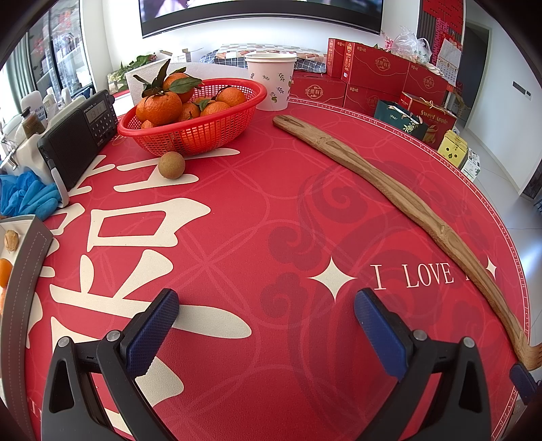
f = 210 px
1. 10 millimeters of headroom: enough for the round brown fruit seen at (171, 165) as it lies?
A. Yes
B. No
B.
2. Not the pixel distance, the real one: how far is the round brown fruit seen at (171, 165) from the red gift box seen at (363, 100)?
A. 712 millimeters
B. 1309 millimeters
B.
